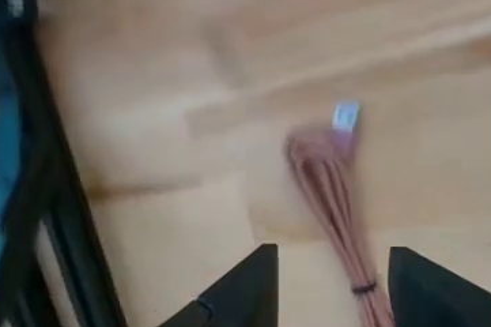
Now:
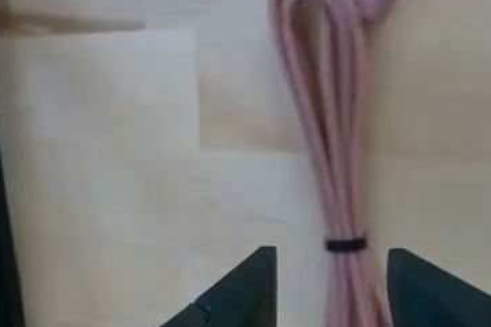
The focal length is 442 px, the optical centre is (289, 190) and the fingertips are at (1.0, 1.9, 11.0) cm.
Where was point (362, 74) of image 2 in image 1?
[349, 188]
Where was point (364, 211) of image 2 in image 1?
[370, 267]
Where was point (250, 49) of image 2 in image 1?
[276, 185]
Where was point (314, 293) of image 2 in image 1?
[351, 324]
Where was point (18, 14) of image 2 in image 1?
[110, 188]
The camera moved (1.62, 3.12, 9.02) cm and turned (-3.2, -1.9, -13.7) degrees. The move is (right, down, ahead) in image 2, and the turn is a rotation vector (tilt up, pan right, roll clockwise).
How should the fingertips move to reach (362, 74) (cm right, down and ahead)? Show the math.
Same point in image 1: (349, 188)
Lens distortion: small
Without the rotation = (349, 188) rotated by (3.2, 1.9, 13.7) degrees = (366, 180)
Disparity in y = 180 - 74 = 106 px
Pixels from centre = 180 - 190 = -10 px
Depth = (focal length × move down - pixels from centre × move ahead) / disparity = (442 × 3.12 - (-10) × 9.02) / 106 = (1379.04 - (-90.2)) / 106 = 1469.24 / 106 = 13.9 cm
Right of the camera = (x - centre x) × depth / focal length = (362 - 289) × 13.9 / 442 = 2.3 cm
Down from the camera = (y - centre y) × depth / focal length = (74 - 190) × 13.9 / 442 = -3.6 cm
From the fingertips = (right, down, depth) - fingertips = (2.3, -3.6, 13.9) - (1.0, 1.9, 11.0) = (1.3, -5.5, 2.9) cm
Between the fingers? no
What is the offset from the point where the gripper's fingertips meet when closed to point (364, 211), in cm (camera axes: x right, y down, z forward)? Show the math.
Same point in image 1: (370, 267)
Lens distortion: small
Without the rotation = (370, 267) rotated by (3.2, 1.9, 13.7) degrees = (367, 261)
Disparity in y = 261 - 211 = 50 px
Pixels from centre = 261 - 190 = 71 px
Depth = (focal length × move down - pixels from centre × move ahead) / disparity = (442 × 3.12 - 71 × 9.02) / 50 = (1379.04 - 640.42) / 50 = 738.62 / 50 = 14.8 cm
Right of the camera = (x - centre x) × depth / focal length = (364 - 289) × 14.8 / 442 = 2.5 cm
Down from the camera = (y - centre y) × depth / focal length = (211 - 190) × 14.8 / 442 = 0.7 cm
From the fingertips = (right, down, depth) - fingertips = (2.5, 0.7, 14.8) - (1.0, 1.9, 11.0) = (1.5, -1.2, 3.8) cm
Between the fingers? no
